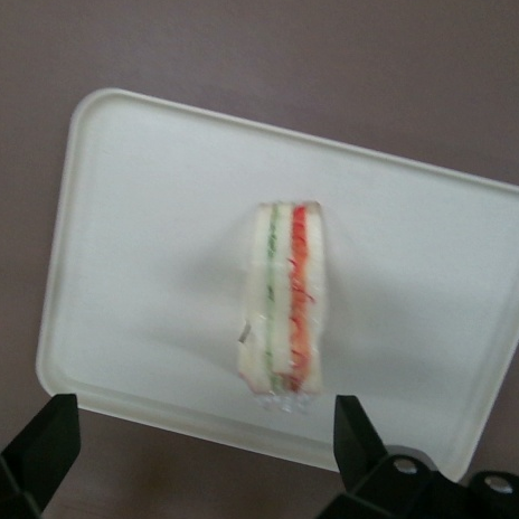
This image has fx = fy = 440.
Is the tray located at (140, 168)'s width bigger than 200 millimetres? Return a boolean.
True
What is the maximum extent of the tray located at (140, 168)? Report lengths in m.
Lengthwise, the tray located at (140, 168) comes in at around 0.388 metres.
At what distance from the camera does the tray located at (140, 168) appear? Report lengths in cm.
The distance between the lens and the tray located at (140, 168) is 34.1 centimetres.
